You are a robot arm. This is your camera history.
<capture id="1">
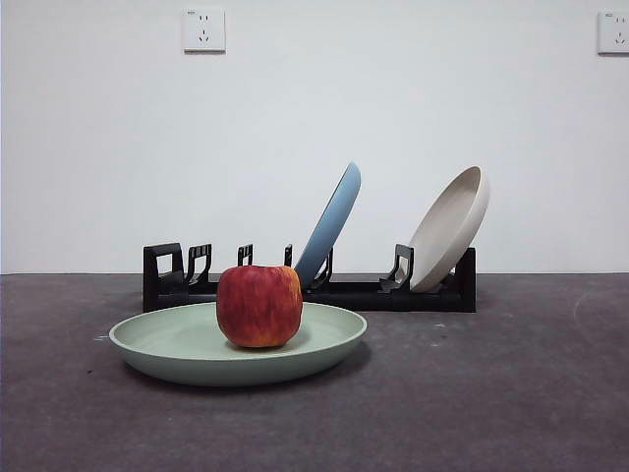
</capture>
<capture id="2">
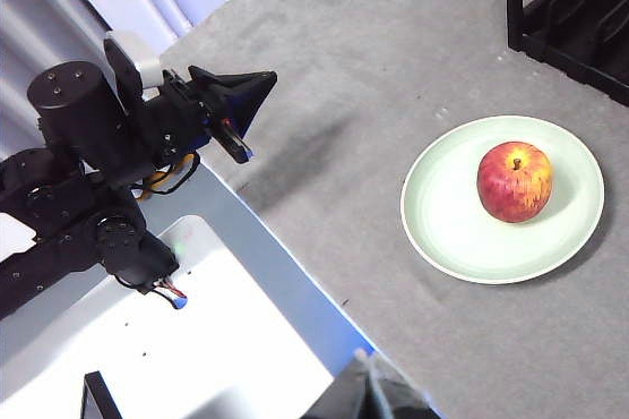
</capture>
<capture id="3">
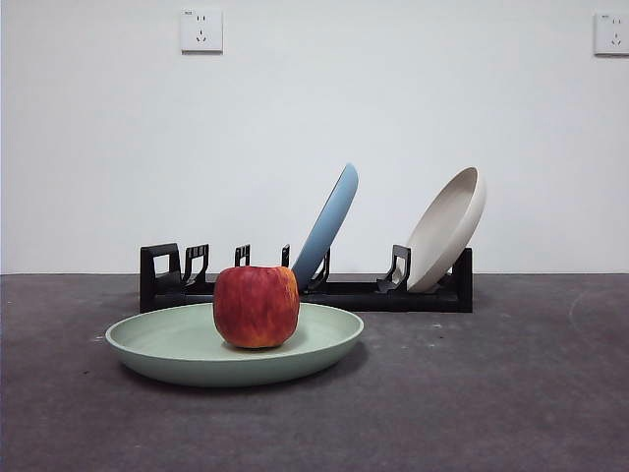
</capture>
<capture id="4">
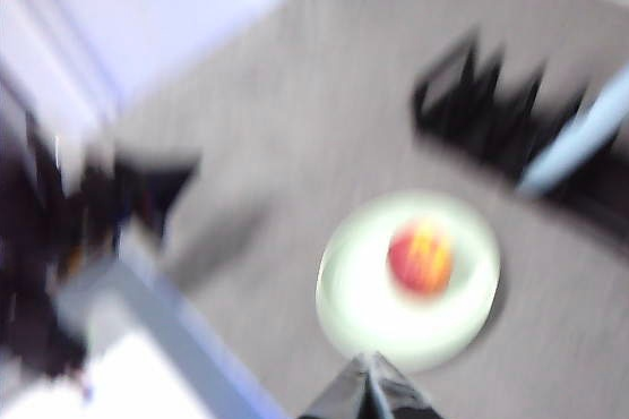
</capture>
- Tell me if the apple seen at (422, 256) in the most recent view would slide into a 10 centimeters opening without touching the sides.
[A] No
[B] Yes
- B
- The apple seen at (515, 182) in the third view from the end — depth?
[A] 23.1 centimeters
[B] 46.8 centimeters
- B
